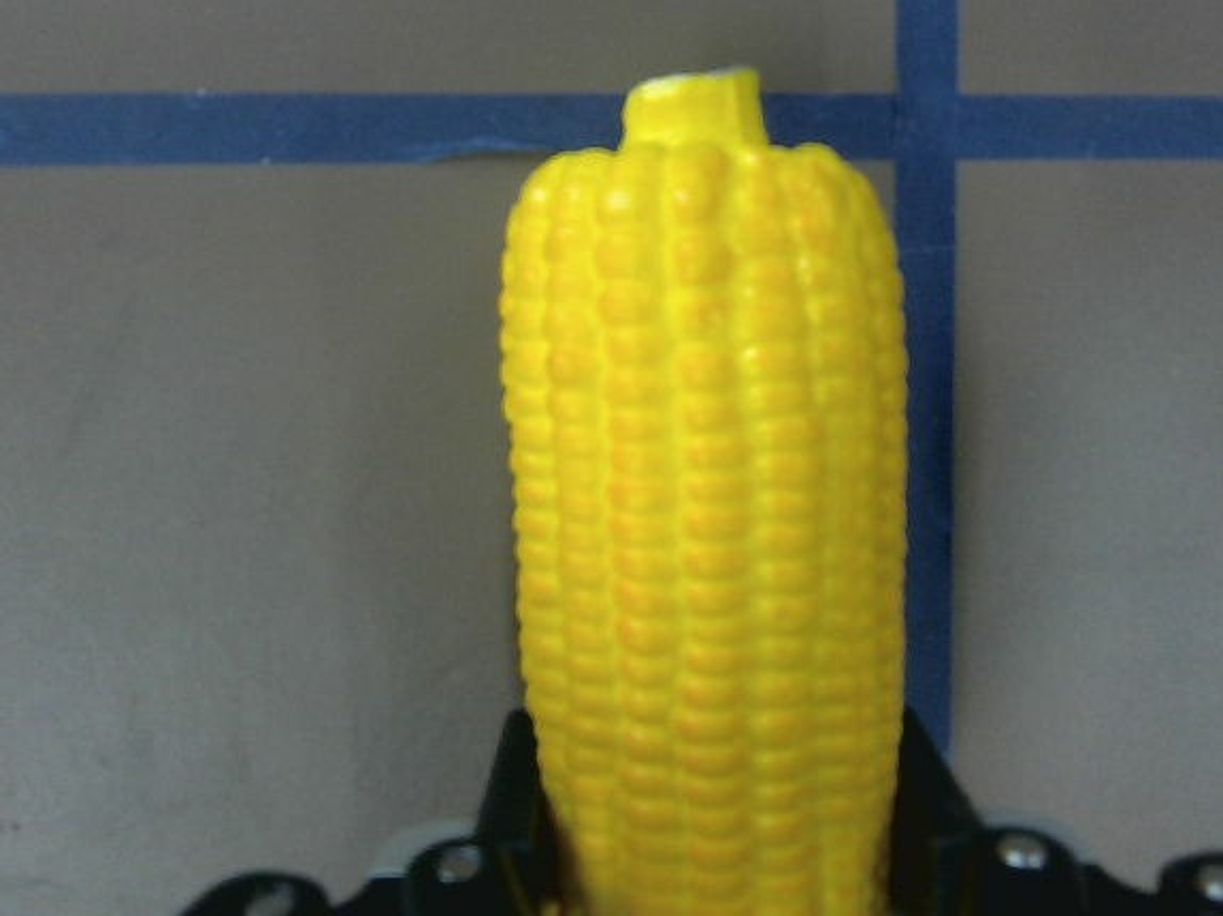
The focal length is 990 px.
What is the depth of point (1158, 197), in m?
0.159
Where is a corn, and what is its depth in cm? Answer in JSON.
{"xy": [704, 329], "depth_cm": 11.2}
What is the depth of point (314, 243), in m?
0.145
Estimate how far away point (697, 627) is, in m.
0.116
